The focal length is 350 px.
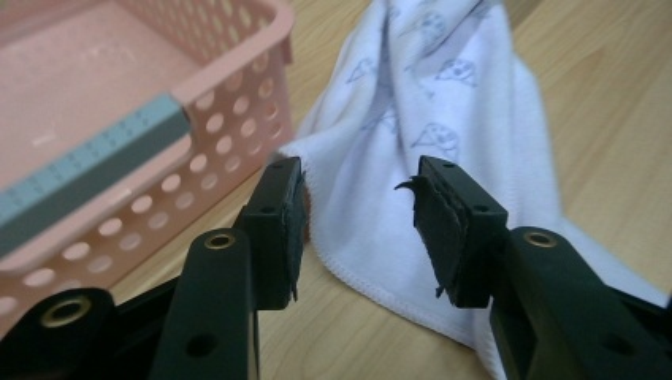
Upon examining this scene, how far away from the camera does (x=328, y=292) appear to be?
0.541 ft

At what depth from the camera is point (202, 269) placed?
6.5 centimetres

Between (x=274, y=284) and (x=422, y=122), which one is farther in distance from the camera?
(x=422, y=122)

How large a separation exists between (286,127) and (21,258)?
0.128 metres

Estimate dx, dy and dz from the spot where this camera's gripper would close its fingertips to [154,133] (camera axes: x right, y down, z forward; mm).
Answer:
(-71, -21, 4)

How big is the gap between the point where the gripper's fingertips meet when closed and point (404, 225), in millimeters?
71

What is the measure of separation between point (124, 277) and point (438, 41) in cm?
23.0

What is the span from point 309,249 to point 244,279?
0.379 ft

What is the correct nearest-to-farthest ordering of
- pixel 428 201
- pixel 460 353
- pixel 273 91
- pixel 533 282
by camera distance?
pixel 533 282
pixel 428 201
pixel 460 353
pixel 273 91

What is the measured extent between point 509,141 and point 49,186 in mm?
205

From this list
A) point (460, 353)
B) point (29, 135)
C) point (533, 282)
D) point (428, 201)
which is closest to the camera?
point (533, 282)

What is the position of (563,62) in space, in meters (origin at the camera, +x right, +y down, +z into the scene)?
(0.165, -0.093, 0.248)

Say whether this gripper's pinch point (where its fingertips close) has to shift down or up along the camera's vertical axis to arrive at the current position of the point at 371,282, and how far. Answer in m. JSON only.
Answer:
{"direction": "down", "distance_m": 0.042}

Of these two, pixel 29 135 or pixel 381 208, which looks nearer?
pixel 381 208

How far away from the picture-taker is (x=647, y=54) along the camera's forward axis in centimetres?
24.9

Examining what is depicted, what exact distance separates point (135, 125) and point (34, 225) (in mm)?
42

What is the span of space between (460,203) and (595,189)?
0.159 m

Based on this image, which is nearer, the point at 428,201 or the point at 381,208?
the point at 428,201

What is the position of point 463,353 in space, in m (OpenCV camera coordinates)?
(0.055, 0.071, 0.148)

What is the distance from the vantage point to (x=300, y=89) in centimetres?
24.0

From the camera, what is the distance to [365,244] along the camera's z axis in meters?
0.172

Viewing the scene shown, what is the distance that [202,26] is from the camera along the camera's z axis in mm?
210

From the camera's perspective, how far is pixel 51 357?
5.0cm

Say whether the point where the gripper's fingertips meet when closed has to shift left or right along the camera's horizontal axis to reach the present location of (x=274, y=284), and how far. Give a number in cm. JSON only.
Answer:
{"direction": "left", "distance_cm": 2.4}

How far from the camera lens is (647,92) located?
0.750 feet

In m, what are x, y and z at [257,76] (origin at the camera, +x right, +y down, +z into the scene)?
(-0.035, -0.051, 0.153)

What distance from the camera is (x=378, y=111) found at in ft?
0.691
